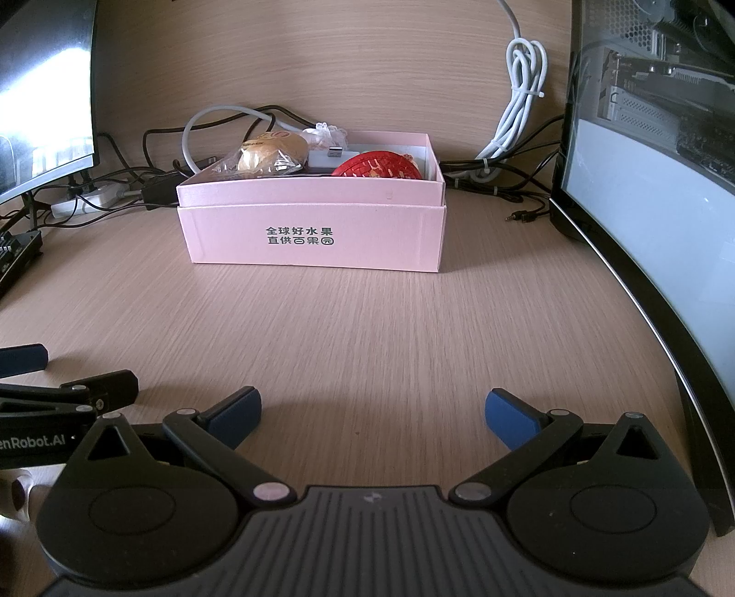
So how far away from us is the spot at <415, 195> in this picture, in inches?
The depth is 8.0 in.
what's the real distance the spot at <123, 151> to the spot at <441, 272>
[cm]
It comes to 52.4 cm.
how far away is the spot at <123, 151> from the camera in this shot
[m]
Its depth is about 0.391 m.
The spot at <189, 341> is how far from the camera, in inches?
Depth: 7.2 in.
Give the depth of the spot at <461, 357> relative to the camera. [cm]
It's about 17.7 cm away.
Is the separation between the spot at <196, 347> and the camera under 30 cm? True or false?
True
